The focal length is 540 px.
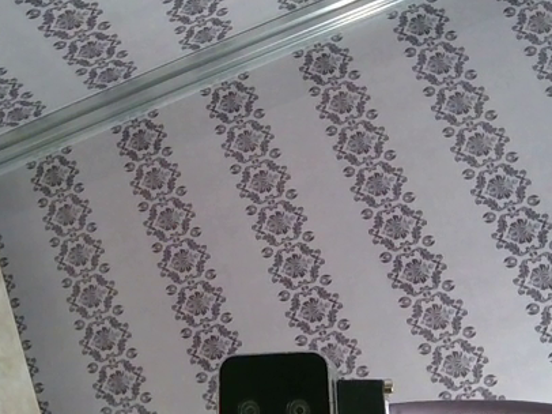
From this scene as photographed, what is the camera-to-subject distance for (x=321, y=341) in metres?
0.659

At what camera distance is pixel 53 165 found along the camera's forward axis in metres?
0.738

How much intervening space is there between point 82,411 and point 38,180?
32.4 cm

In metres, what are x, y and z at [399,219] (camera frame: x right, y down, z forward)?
(0.153, 0.017, 0.689)

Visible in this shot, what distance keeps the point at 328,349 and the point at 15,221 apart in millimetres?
461

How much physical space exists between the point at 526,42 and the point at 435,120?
153 mm

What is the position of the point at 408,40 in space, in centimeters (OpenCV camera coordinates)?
(17.3, -21.8, 74.4)

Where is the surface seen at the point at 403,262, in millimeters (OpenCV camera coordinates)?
(157, 69, 677)

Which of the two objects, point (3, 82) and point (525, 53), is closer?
point (3, 82)

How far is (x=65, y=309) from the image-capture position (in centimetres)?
68.5

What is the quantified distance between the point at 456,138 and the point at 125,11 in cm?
43.0

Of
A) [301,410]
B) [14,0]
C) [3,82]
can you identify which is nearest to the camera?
[301,410]

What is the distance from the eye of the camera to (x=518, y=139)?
70.3cm

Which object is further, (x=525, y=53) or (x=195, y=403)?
(x=525, y=53)

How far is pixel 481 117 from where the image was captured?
71.3 cm

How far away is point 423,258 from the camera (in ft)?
2.218

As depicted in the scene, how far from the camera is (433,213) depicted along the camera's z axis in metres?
0.689

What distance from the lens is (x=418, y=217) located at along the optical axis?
68.9 centimetres

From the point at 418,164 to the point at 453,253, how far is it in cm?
12.2

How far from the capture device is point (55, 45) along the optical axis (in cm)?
61.1

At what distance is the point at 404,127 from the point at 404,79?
65 millimetres

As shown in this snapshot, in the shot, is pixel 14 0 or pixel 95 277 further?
pixel 95 277

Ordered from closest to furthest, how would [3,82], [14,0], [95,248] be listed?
[14,0]
[3,82]
[95,248]
